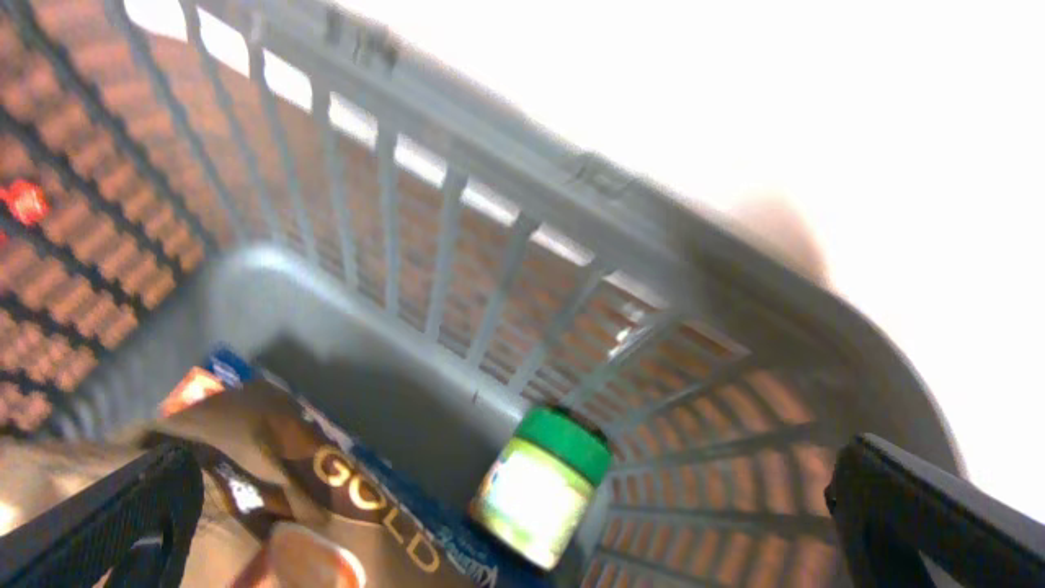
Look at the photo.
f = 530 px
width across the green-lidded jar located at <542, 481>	6.3 cm
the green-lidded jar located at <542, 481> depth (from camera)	33.4 cm
